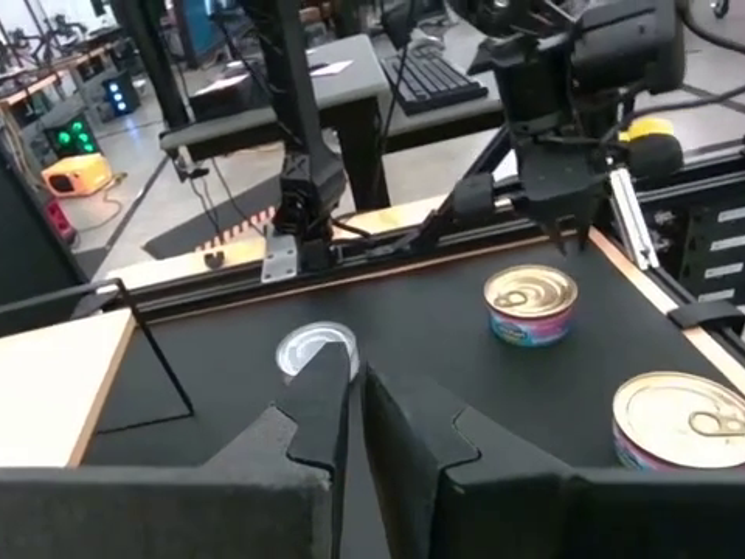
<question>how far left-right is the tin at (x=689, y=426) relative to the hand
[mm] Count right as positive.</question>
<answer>270</answer>
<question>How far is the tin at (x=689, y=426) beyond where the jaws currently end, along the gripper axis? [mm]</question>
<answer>211</answer>
